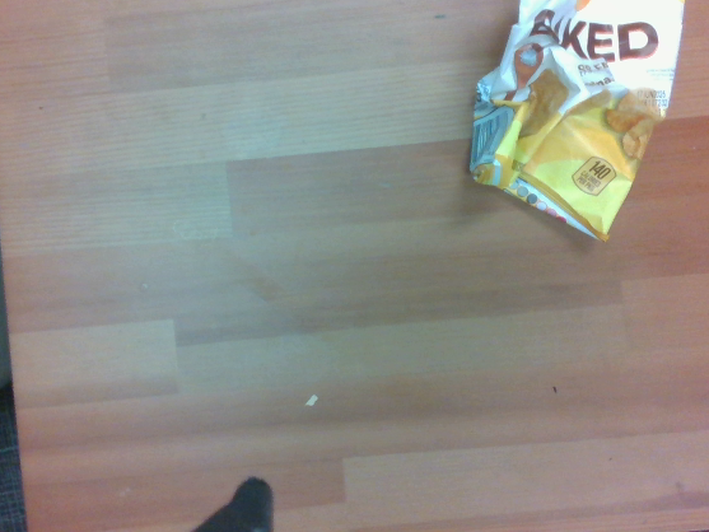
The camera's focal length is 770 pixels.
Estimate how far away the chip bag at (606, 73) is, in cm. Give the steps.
Real size ≈ 8.9 cm
Opposite edges: (508, 39), (670, 96)
Apparent size = sqrt((670 - 508)^2 + (96 - 39)^2) = 172 px
Distance = focal length * real size / apparent size = 770 * 8.9 / 172 = 39.8 cm
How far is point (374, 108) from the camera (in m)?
0.434
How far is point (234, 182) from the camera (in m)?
0.435
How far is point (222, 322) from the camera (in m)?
0.434
